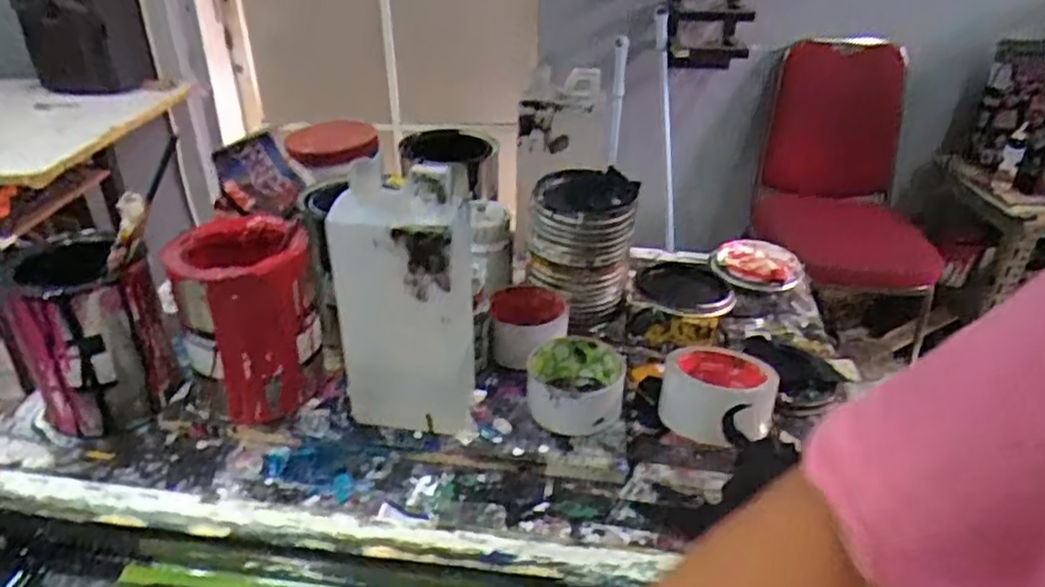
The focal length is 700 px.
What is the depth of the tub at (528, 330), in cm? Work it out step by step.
Endpoints: (522, 284), (522, 370)
Actual size ≈ 8.4 cm
Size in the image = 370 - 284 = 86 px
Distance = focal length × actual size / size in the image = 700 × 8.4 / 86 = 68.4 cm
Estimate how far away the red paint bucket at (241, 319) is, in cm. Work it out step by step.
Endpoints: (241, 216), (241, 424)
Actual size ≈ 18.0 cm
Size in the image = 424 - 216 = 208 px
Distance = focal length × actual size / size in the image = 700 × 18.0 / 208 = 60.6 cm
